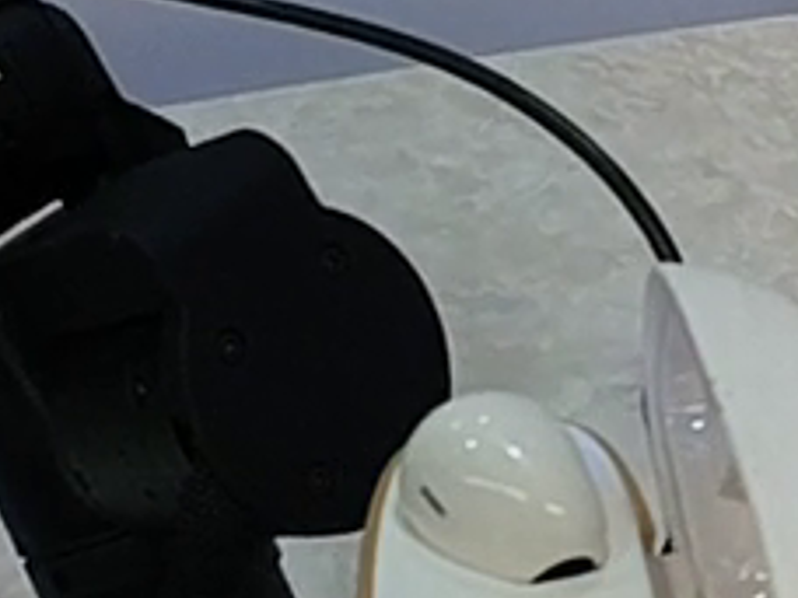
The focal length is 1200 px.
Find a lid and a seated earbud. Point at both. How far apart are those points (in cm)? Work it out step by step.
Lid: pixel (785, 484), depth: about 7.4 cm
Seated earbud: pixel (498, 494), depth: about 8.4 cm
Gap in the image plane: about 1.9 cm
Depth gap = 8.4 - 7.4 = 1.0 cm
Total distance = sqrt(gap in the image plane^2 + depth gap^2) = sqrt(1.9^2 + 1.0^2) = 2.1 cm
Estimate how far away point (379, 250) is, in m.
0.216
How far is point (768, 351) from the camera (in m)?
0.085
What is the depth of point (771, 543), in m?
0.070
